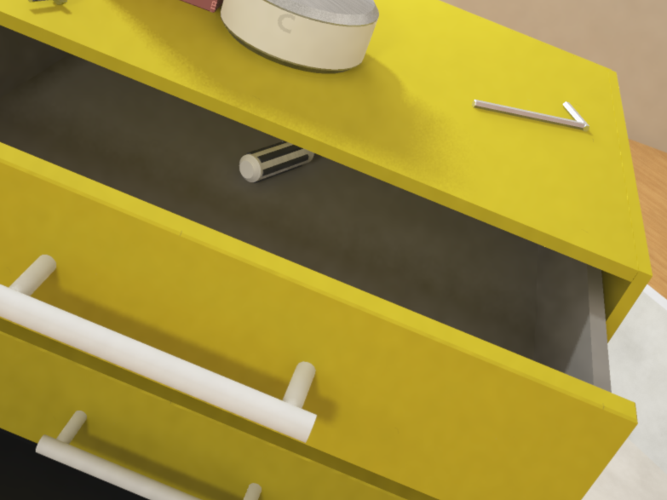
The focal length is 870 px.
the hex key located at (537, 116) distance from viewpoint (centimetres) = 51.7
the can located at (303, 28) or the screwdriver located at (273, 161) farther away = screwdriver
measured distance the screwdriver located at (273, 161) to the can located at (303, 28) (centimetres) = 9.9
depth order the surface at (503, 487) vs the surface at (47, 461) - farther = surface at (47, 461)
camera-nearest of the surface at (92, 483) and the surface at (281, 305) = surface at (281, 305)
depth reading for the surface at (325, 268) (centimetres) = 47.7
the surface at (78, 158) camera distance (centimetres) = 48.7
